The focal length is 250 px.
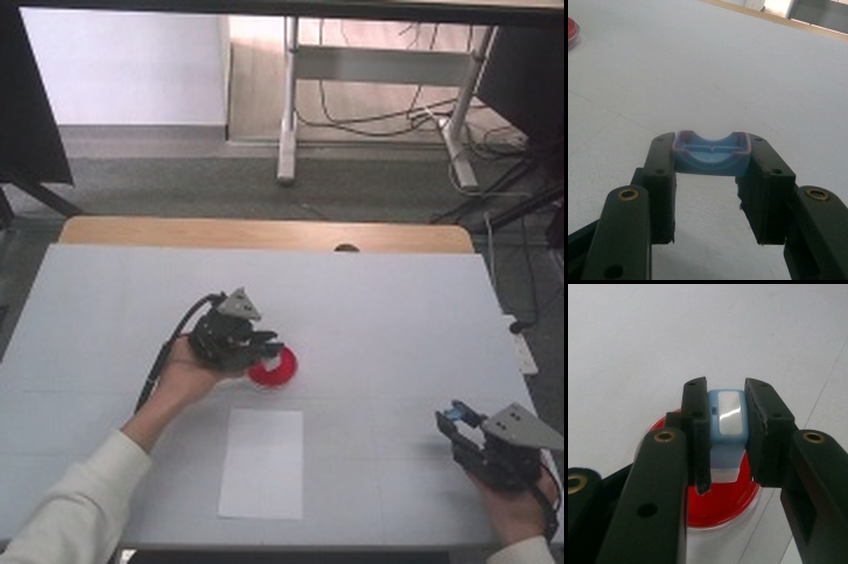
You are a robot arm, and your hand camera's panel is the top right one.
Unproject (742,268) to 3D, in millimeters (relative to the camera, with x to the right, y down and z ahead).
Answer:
(17, 66, 131)

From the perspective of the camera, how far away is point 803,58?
314 millimetres

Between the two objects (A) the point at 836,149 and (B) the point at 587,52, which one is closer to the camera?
(A) the point at 836,149

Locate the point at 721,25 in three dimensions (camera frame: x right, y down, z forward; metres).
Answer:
(0.018, -0.159, 0.352)

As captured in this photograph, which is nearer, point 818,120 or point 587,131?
point 587,131

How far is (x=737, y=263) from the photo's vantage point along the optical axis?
132mm

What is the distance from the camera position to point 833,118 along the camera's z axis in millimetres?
238

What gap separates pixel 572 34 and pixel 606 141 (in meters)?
0.149

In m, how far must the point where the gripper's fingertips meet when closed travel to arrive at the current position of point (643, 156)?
0.072

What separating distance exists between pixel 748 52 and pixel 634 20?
6.09 inches

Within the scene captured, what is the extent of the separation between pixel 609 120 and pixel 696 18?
0.239 metres

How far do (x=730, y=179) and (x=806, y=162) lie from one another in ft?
0.202

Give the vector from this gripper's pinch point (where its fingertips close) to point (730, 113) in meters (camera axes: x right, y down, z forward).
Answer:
(0.021, -0.029, 0.106)

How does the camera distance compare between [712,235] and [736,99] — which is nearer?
[712,235]

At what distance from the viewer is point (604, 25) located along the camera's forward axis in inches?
11.94

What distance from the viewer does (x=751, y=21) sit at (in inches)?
14.79

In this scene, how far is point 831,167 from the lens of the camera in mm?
193

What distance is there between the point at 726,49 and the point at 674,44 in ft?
0.199

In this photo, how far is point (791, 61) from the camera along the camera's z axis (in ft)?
0.999

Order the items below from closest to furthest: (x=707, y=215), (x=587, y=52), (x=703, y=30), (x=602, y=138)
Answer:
(x=707, y=215)
(x=602, y=138)
(x=587, y=52)
(x=703, y=30)

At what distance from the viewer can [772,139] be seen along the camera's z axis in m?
0.204

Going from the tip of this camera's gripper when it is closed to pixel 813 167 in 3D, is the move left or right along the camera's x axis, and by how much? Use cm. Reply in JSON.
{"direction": "right", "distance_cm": 7.7}

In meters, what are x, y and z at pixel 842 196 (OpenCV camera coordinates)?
(0.088, 0.037, 0.175)

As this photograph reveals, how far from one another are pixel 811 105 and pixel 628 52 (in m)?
0.192

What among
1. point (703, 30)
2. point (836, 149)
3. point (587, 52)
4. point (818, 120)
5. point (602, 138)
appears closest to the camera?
point (602, 138)

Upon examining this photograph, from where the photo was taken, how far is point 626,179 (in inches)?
6.13

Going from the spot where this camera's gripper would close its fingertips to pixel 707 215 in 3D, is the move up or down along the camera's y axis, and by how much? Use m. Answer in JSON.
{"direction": "down", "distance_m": 0.037}
